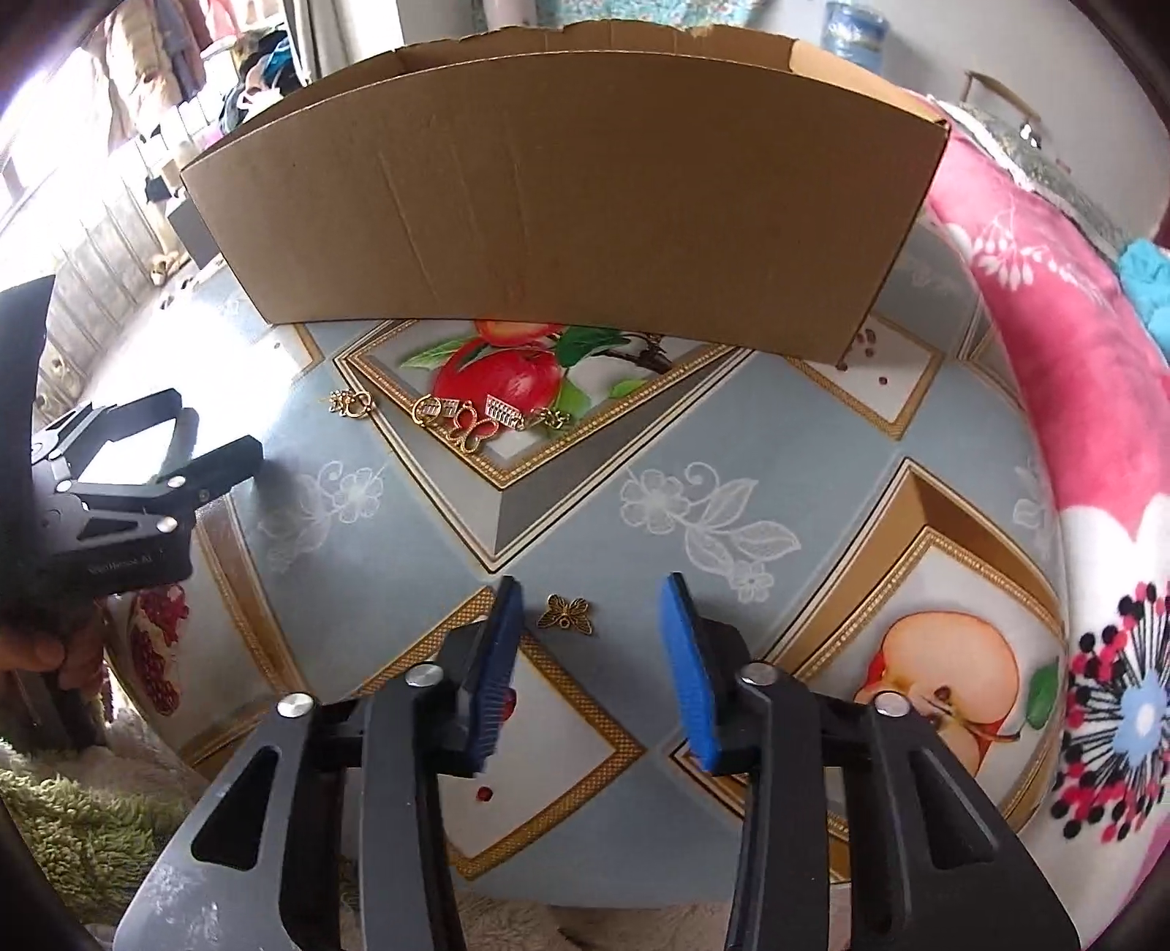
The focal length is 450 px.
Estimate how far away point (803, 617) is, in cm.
13.4
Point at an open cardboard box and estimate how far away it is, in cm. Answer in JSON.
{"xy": [571, 205], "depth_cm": 13.3}
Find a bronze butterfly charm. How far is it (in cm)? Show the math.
Position in the image: (565, 613)
Edges: (545, 610), (590, 618)
Span in the image = √((590 - 545)² + (618 - 610)²) = 46 px
True span ≈ 1.5 cm
Distance from the camera = focal length · true span / span in the image = 450 · 1.5 / 46 = 14.7 cm
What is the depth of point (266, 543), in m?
0.150
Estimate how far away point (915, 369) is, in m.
0.179
